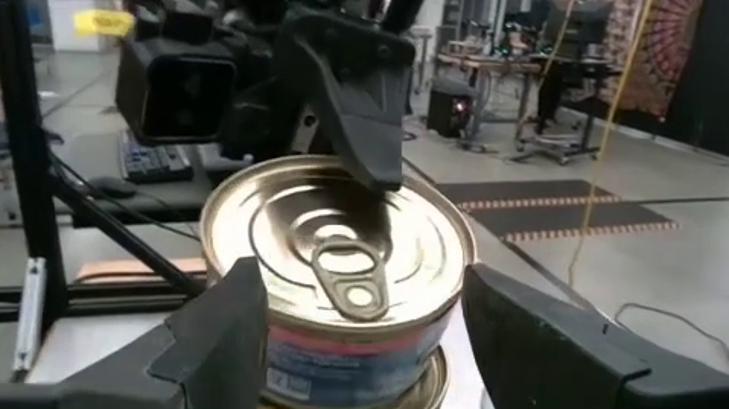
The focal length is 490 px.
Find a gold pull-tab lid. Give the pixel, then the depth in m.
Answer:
(341, 248), 0.154 m

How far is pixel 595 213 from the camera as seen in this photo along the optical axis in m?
3.830

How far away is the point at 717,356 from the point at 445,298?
274.9 cm

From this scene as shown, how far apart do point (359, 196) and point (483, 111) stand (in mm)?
5650

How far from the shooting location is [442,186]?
4152mm

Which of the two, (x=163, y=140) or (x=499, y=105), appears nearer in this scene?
(x=163, y=140)

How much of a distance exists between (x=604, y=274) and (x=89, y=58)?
17.911 ft

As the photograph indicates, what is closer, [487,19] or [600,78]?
[600,78]

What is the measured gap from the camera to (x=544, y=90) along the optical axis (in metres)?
5.350

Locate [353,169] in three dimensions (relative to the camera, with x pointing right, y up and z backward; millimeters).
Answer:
(-4, 12, -174)

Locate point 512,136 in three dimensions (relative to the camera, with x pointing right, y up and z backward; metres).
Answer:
(1.672, 0.784, -5.749)

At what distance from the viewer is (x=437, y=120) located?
18.832ft

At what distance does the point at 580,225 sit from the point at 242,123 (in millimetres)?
3713

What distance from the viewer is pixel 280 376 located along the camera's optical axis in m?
0.139

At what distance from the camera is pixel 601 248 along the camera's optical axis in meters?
3.275

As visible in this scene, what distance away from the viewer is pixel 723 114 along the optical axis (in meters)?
5.393

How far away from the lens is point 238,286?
0.300ft

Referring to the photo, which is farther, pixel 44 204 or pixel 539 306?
pixel 44 204
